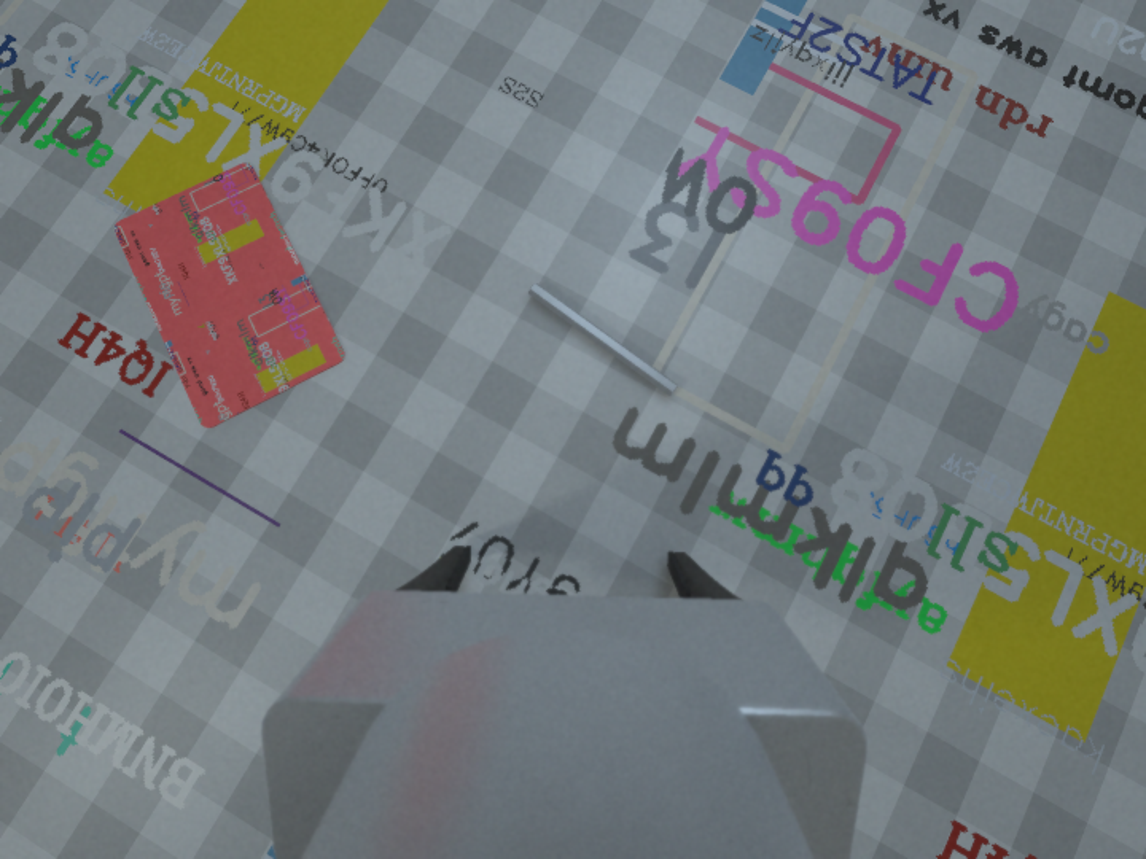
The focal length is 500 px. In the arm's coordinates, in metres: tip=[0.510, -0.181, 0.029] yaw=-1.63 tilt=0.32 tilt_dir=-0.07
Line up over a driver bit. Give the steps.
Driver bit: at (602, 339)
Where the gripper would land: (569, 554)
Offset right in the picture: about 0.010 m
Offset up in the picture: about 0.074 m
Picture right, in the arm's axes = (cos(yaw), sin(yaw)) = (cos(-1.63), sin(-1.63)) = (-0.059, -0.998)
Picture up, in the arm's axes = (-sin(yaw), cos(yaw)) = (0.998, -0.059)
Move = offset right * picture right + offset up * picture up = 0.010 * (-0.059, -0.998) + 0.074 * (0.998, -0.059) = (0.073, -0.014) m
Goal = tip + move = (0.510, -0.181) + (0.073, -0.014) = (0.583, -0.195) m
Distance to move = sqrt(0.073^2 + (-0.014)^2) = 0.074 m
Already lined up (within 0.02 m)? 0.074 >= 0.02, so no
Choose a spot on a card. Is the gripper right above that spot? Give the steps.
Card: at (228, 295)
Where the gripper would land: (569, 554)
Offset right in the picture: about -0.123 m
Offset up in the picture: about 0.088 m
Picture right, in the arm's axes = (cos(yaw), sin(yaw)) = (cos(-1.63), sin(-1.63)) = (-0.059, -0.998)
Picture up, in the arm's axes = (-sin(yaw), cos(yaw)) = (0.998, -0.059)
Move = offset right * picture right + offset up * picture up = -0.123 * (-0.059, -0.998) + 0.088 * (0.998, -0.059) = (0.095, 0.118) m
Goal = tip + move = (0.510, -0.181) + (0.095, 0.118) = (0.605, -0.063) m
Distance to move = sqrt(0.095^2 + 0.118^2) = 0.151 m
Lined up (within 0.02 m)? 0.151 >= 0.02, so no
